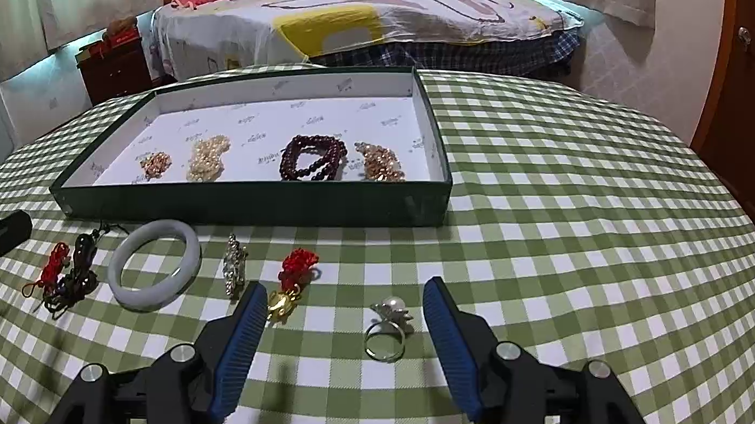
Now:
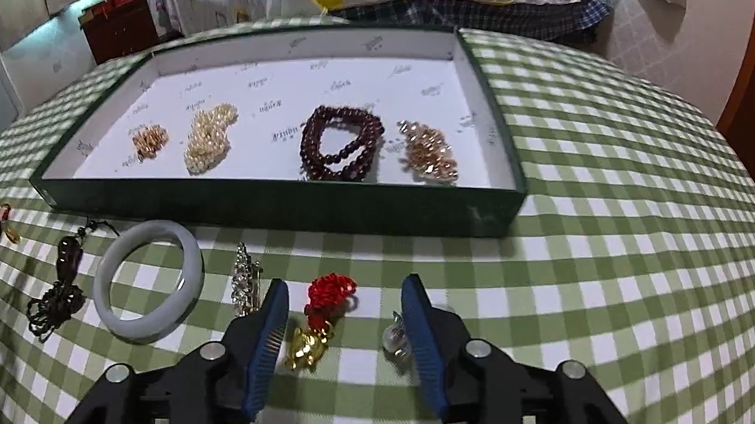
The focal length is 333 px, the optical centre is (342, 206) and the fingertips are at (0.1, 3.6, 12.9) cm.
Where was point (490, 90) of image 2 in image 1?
[434, 115]
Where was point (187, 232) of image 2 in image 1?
[189, 228]
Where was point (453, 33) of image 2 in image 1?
[411, 73]
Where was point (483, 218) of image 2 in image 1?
[419, 208]
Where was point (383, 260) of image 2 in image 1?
[342, 245]
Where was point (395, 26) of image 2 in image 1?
[364, 69]
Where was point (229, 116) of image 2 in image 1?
[222, 144]
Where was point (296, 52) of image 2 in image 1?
[279, 94]
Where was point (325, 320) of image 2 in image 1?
[294, 283]
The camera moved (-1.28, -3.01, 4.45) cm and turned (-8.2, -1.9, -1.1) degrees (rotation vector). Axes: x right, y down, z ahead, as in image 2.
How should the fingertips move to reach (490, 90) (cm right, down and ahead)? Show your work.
Same point in image 1: (434, 115)
Lens distortion: too large to triangulate
Depth by eye ≈ 18.0 cm
Right of the camera ≈ 9.1 cm
Down from the camera ≈ -7.1 cm
From the fingertips = (right, down, depth) - fingertips = (9.1, -7.1, 18.0) - (0.1, 3.6, 12.9) = (9.0, -10.7, 5.1) cm
Between the fingers? no
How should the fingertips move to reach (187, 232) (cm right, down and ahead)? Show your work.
Same point in image 1: (189, 228)
Lens distortion: small
Corrected for the turn = (189, 228) rotated by (8.2, 1.9, 1.1) degrees = (202, 177)
Parallax in y = 177 - 232 = -55 px
Pixels from centre = 177 - 206 = -29 px
Depth = (focal length · move down - pixels from centre · move ahead) / parallax = (333 · (-3.01) - (-29) · 4.45) / (-55) = (-1002.33 - (-129.05)) / (-55) = -873.28 / (-55) = 15.9 cm
Right of the camera ≈ -8.1 cm
Down from the camera ≈ 1.4 cm
From the fingertips = (right, down, depth) - fingertips = (-8.1, 1.4, 15.9) - (0.1, 3.6, 12.9) = (-8.2, -2.2, 3.0) cm
Between the fingers? no
